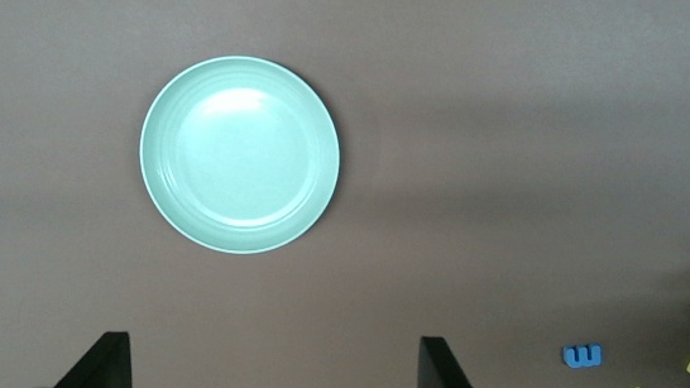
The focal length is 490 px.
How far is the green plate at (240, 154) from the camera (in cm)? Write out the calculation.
Physical size ≈ 20.0 cm
Edges: (139, 155), (339, 155)
Apparent size = 339 - 139 = 200 px
Depth = focal length × physical size / apparent size = 490 × 20.0 / 200 = 49.0 cm
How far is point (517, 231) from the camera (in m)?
0.519
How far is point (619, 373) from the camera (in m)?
0.548
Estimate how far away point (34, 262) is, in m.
0.546
